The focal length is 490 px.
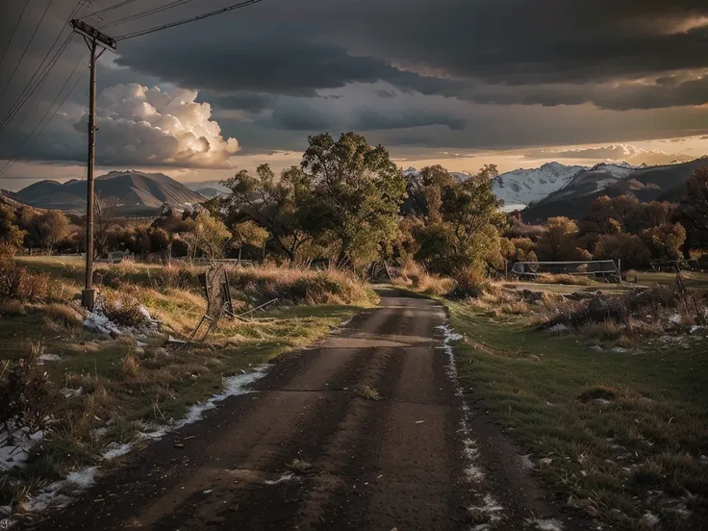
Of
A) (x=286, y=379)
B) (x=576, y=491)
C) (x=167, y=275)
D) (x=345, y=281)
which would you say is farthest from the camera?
(x=345, y=281)

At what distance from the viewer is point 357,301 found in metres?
28.8

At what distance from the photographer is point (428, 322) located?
21.3m

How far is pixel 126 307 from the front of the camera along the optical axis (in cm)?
1534

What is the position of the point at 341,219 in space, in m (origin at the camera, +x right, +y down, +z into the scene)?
(-1.03, -3.63, 39.09)

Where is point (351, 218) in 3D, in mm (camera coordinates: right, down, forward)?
(-189, -3676, 38719)

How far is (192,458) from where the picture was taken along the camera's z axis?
21.1ft

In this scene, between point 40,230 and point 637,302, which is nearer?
point 637,302

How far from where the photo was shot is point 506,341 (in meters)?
18.4

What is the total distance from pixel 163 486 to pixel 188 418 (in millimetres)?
2496

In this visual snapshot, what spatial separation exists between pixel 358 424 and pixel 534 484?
2.84 meters

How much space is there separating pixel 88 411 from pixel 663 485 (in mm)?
7977

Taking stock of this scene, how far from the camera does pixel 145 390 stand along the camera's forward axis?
9.25 meters

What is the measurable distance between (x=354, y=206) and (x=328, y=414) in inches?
1234

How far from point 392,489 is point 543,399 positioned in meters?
5.01

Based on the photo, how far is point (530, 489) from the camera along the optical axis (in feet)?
18.7

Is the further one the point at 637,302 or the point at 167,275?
the point at 167,275

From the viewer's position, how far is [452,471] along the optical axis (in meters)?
6.13

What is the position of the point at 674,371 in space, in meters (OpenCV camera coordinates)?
(7.75, 2.57, 11.88)

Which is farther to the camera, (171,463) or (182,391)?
(182,391)

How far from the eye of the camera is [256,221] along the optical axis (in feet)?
167

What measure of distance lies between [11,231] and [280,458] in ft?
210

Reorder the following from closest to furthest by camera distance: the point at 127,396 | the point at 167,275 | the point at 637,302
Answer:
the point at 127,396 < the point at 637,302 < the point at 167,275
